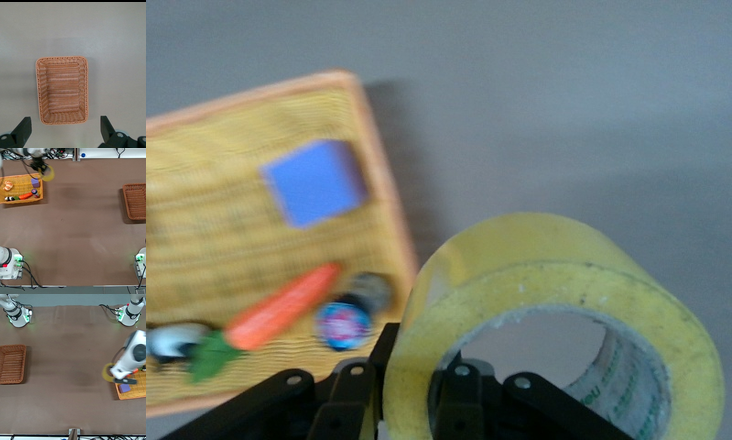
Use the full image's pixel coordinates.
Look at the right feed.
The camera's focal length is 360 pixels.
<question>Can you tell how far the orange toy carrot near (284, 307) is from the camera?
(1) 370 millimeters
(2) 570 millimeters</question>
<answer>(1) 370 millimeters</answer>
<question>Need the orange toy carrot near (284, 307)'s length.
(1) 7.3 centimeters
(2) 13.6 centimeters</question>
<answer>(2) 13.6 centimeters</answer>
